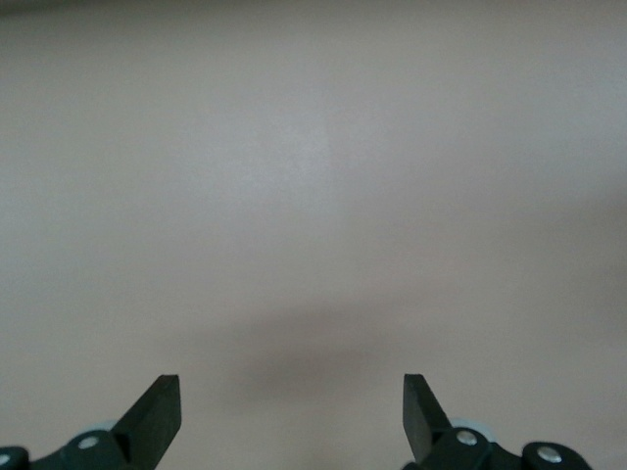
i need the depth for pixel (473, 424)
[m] 0.631 meters
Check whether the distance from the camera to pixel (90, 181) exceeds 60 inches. nope
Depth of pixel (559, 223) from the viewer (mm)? 617 millimeters
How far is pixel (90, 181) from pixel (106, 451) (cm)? 58.1 centimeters
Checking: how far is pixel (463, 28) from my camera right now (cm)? 59.1 centimeters
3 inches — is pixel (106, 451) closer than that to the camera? nope
